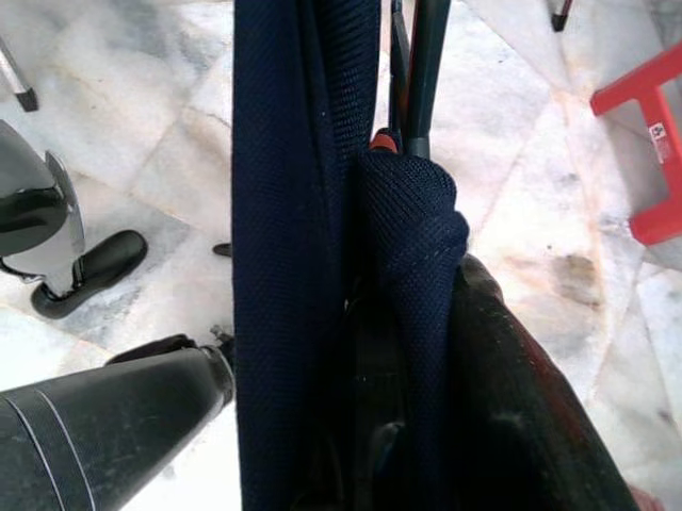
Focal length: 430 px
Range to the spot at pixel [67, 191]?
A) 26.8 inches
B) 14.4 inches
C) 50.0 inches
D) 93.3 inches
B
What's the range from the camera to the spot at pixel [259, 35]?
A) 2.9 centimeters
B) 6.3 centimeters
B
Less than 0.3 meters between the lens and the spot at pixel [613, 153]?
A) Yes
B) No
B
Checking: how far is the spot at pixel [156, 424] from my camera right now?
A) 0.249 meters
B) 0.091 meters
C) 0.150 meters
A
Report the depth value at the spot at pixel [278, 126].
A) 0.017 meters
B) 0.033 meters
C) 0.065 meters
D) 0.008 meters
C
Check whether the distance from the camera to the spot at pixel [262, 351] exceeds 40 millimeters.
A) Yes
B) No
A
